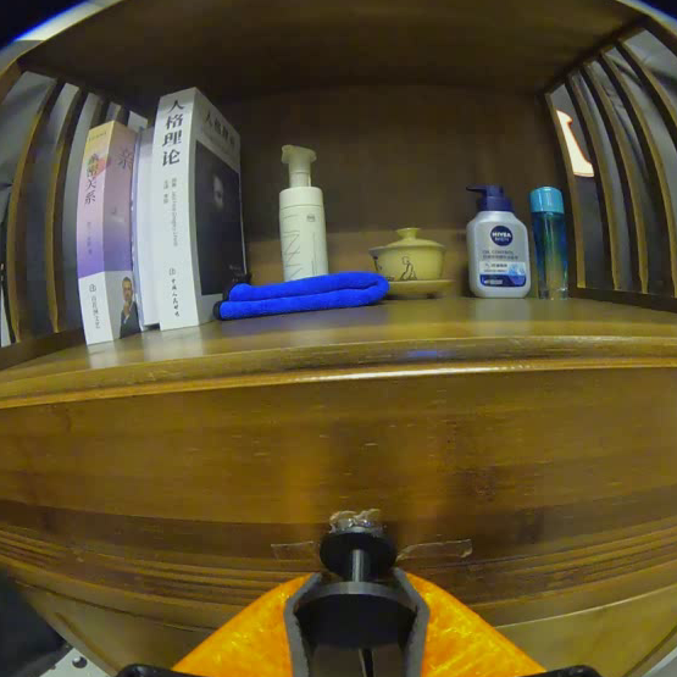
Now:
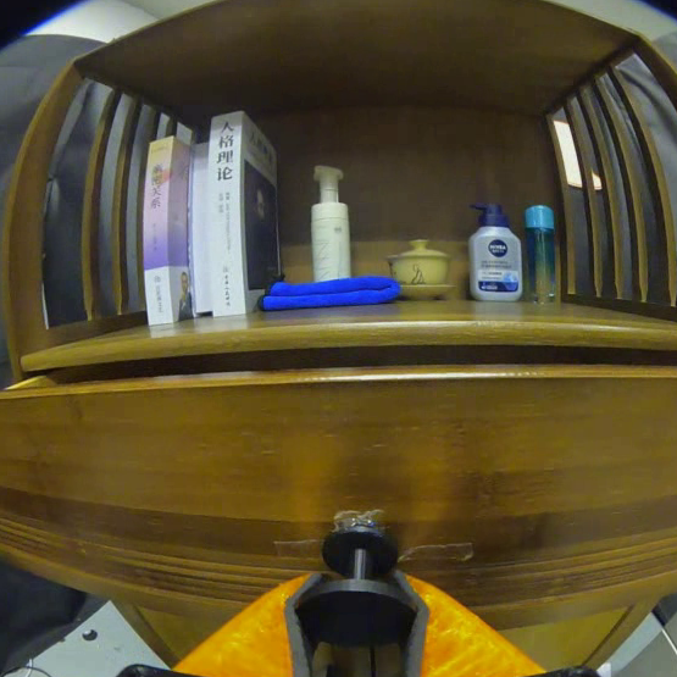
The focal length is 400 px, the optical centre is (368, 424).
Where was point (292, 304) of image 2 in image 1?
[256, 310]
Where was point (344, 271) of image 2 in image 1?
[320, 267]
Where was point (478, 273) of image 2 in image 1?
[479, 266]
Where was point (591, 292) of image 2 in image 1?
[605, 284]
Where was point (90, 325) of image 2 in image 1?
[20, 348]
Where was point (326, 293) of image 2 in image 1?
[298, 295]
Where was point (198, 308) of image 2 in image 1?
[145, 319]
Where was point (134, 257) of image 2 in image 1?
[70, 265]
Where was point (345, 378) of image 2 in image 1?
moved
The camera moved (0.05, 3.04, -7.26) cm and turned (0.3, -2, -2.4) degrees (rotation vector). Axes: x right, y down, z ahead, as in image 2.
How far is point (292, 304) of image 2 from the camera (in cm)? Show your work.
Same point in image 1: (256, 310)
Lens distortion: too large to triangulate
Depth ≈ 35.8 cm
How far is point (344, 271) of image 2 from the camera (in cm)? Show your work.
Same point in image 1: (320, 267)
Lens distortion: too large to triangulate
Depth ≈ 41.5 cm
